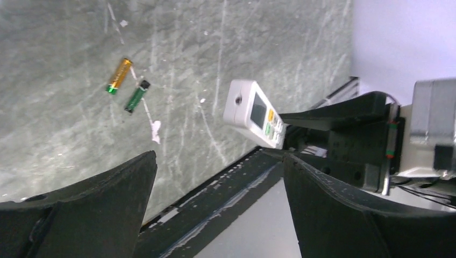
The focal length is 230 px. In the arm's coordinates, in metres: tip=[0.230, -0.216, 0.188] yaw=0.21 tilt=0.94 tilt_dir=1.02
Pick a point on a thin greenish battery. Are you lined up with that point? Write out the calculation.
Thin greenish battery: at (135, 99)
Where the gripper would land if it went straight down: (119, 116)
Gap right in the image ≈ 0.016 m
Gap up in the image ≈ 0.019 m
Image right, in the arm's axes = (cos(yaw), sin(yaw)) = (cos(0.21), sin(0.21)) = (0.978, 0.208)
Image up, in the arm's axes = (-sin(yaw), cos(yaw)) = (-0.208, 0.978)
Move = gap right · image right + gap up · image up = 0.016 · (0.978, 0.208) + 0.019 · (-0.208, 0.978) = (0.012, 0.022) m
Goal = tip + move = (0.230, -0.216) + (0.012, 0.022) = (0.242, -0.194) m
Distance to move = √(0.012² + 0.022²) = 0.025 m
Lined up (within 0.02 m)? 0.025 ≥ 0.02, so no
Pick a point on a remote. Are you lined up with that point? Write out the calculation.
Remote: at (250, 115)
Where the gripper would land if it went straight down: (119, 116)
Gap right in the image ≈ 0.038 m
Gap up in the image ≈ 0.021 m
Image right, in the arm's axes = (cos(yaw), sin(yaw)) = (cos(0.21), sin(0.21)) = (0.978, 0.208)
Image up, in the arm's axes = (-sin(yaw), cos(yaw)) = (-0.208, 0.978)
Move = gap right · image right + gap up · image up = 0.038 · (0.978, 0.208) + 0.021 · (-0.208, 0.978) = (0.033, 0.028) m
Goal = tip + move = (0.230, -0.216) + (0.033, 0.028) = (0.263, -0.188) m
Distance to move = √(0.033² + 0.028²) = 0.043 m
Lined up (within 0.02 m)? 0.043 ≥ 0.02, so no
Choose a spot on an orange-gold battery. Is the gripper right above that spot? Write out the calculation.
Orange-gold battery: at (126, 64)
Where the gripper would land if it went straight down: (119, 116)
Gap right in the image ≈ 0.009 m
Gap up in the image ≈ 0.060 m
Image right, in the arm's axes = (cos(yaw), sin(yaw)) = (cos(0.21), sin(0.21)) = (0.978, 0.208)
Image up, in the arm's axes = (-sin(yaw), cos(yaw)) = (-0.208, 0.978)
Move = gap right · image right + gap up · image up = 0.009 · (0.978, 0.208) + 0.060 · (-0.208, 0.978) = (-0.004, 0.061) m
Goal = tip + move = (0.230, -0.216) + (-0.004, 0.061) = (0.226, -0.155) m
Distance to move = √((-0.004)² + 0.061²) = 0.061 m
Lined up (within 0.02 m)? 0.061 ≥ 0.02, so no
